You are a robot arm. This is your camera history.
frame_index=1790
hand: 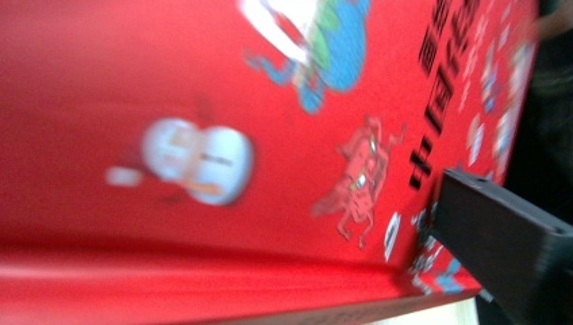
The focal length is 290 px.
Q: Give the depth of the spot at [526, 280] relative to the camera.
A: 6.4 cm
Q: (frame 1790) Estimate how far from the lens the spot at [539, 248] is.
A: 6.2 cm
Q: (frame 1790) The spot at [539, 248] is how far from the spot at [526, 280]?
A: 0.8 cm
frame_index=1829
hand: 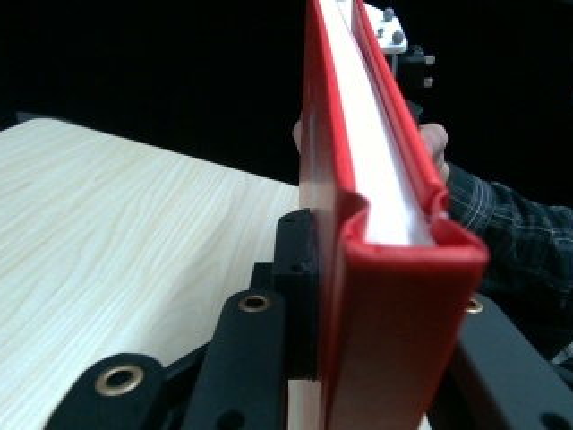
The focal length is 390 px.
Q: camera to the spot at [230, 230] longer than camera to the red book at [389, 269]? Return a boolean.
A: True
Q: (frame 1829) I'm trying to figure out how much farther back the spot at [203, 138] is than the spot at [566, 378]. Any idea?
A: 130.5 cm
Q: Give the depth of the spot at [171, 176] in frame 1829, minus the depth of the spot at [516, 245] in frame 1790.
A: 48.0 cm
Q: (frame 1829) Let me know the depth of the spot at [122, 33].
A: 128.8 cm
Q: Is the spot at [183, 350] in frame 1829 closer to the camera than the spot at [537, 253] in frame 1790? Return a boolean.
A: False
